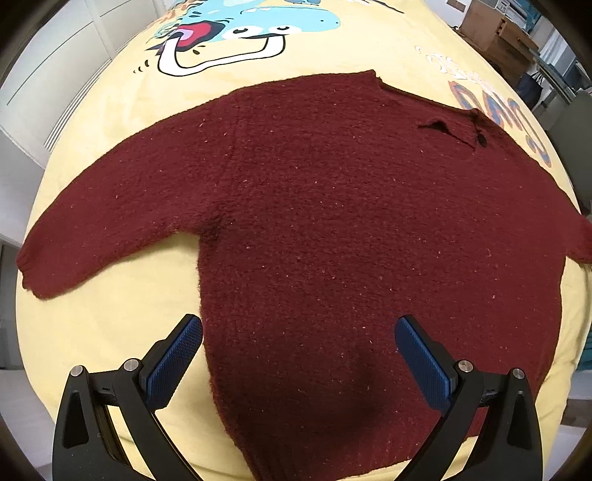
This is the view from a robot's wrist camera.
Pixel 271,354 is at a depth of 16 cm.
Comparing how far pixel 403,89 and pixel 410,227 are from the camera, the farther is pixel 403,89.
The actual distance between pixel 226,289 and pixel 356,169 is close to 15 cm.
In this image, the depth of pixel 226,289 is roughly 17 cm.
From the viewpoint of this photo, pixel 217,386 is 15 cm away.
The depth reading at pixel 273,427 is 14 cm.
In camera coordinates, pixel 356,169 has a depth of 19 cm.
